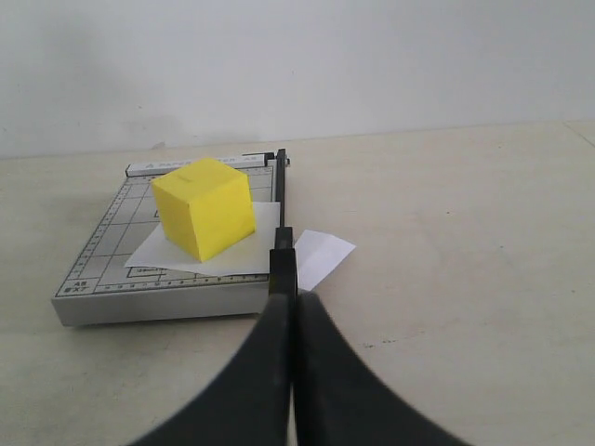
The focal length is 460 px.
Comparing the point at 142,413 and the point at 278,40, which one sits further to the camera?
the point at 278,40

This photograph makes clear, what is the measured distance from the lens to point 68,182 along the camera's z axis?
0.629 metres

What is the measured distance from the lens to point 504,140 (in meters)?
0.640

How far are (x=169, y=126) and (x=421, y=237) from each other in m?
0.413

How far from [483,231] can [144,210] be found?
13.76 inches

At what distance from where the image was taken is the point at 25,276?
1.510ft

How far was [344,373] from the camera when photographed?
8.0 cm

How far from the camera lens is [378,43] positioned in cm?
62.0

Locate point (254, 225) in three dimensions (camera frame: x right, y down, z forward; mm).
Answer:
(-36, 26, 429)

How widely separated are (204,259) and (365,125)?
0.377 metres

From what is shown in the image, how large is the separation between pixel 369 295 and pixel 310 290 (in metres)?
0.052

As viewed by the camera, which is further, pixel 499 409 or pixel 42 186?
pixel 42 186

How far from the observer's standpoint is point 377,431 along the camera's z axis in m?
0.063

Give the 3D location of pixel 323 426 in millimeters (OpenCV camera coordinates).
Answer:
(4, 32, 64)

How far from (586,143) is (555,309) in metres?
0.340

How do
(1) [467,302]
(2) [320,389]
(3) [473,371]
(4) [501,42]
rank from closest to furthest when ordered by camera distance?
(2) [320,389] → (3) [473,371] → (1) [467,302] → (4) [501,42]

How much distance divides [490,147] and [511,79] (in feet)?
0.346

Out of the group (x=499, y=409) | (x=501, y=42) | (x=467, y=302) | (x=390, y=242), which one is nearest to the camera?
(x=499, y=409)

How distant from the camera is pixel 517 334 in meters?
0.357

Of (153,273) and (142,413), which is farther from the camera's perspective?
(153,273)

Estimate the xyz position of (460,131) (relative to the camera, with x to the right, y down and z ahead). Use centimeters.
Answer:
(24.6, -9.7, 67.7)

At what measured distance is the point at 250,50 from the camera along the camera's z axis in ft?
2.059

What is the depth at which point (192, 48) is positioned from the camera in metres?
0.628
